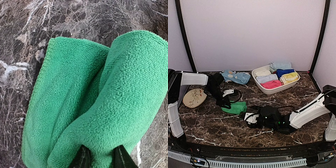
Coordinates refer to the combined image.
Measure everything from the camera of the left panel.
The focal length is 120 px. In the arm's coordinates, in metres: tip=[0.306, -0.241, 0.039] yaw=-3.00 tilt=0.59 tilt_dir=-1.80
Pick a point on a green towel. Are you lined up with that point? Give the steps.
Green towel: at (105, 98)
Where the gripper would land: (102, 148)
Offset right in the picture ≈ -0.002 m
Offset up in the picture ≈ 0.043 m
Picture right, in the arm's axes = (cos(yaw), sin(yaw)) = (cos(-3.00), sin(-3.00)) = (-0.990, -0.141)
Picture up, in the arm's axes = (-sin(yaw), cos(yaw)) = (0.141, -0.990)
Move = offset right · picture right + offset up · picture up = -0.002 · (-0.990, -0.141) + 0.043 · (0.141, -0.990) = (0.008, -0.042) m
New position = tip + move = (0.306, -0.241) + (0.008, -0.042) = (0.314, -0.283) m
Distance to move = √(0.008² + (-0.042)²) = 0.043 m
Lined up (within 0.02 m)? 0.043 ≥ 0.02, so no
